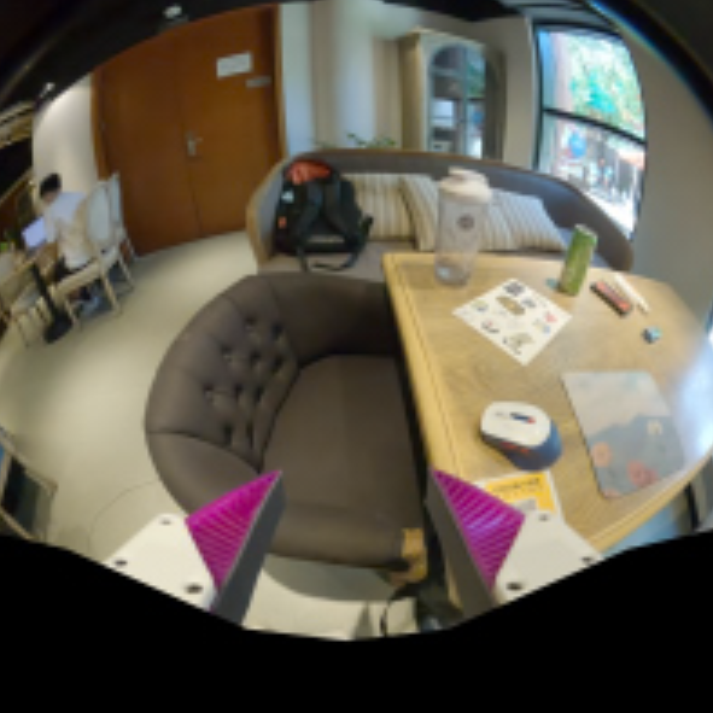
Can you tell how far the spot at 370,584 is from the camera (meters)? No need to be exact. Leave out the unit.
0.79
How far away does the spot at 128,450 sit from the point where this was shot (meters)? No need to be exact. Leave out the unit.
1.09
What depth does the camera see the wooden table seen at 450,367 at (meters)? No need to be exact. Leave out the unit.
0.42
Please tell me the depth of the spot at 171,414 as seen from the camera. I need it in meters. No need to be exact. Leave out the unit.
0.43
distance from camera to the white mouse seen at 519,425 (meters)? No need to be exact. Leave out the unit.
0.31
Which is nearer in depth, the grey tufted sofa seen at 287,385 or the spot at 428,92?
grey tufted sofa seen at 287,385
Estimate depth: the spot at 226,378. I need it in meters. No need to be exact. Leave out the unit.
0.57
